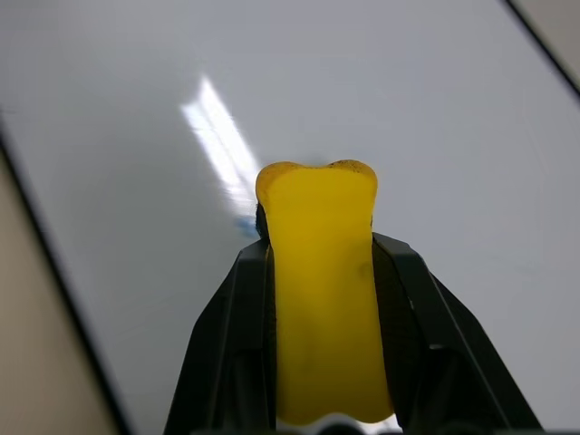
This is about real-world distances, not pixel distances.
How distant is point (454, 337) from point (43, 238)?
0.363ft

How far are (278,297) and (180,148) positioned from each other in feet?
0.212

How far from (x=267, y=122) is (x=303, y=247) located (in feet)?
0.185

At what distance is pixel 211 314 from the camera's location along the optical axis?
2.67 inches

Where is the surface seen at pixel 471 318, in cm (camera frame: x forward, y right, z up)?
(6.6, 3.5, -1.9)

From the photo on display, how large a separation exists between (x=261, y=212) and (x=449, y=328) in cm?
5.7

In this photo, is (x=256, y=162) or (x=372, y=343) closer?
(x=372, y=343)

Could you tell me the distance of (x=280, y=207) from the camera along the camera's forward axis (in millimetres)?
91

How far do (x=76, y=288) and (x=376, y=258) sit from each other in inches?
3.30

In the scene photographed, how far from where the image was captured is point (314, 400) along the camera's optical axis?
0.075m

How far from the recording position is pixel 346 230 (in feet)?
0.294

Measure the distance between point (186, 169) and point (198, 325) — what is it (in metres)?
0.065

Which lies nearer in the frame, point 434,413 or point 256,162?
point 434,413

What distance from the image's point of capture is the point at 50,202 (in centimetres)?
10.7

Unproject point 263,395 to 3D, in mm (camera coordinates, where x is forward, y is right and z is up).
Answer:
(62, -4, -31)

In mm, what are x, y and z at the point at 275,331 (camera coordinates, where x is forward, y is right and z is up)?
(77, -2, -25)

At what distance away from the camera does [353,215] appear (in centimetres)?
9.2

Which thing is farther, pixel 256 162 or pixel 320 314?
pixel 256 162

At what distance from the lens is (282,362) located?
0.251ft

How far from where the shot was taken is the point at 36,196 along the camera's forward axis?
10.7 centimetres

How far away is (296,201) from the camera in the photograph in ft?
0.300
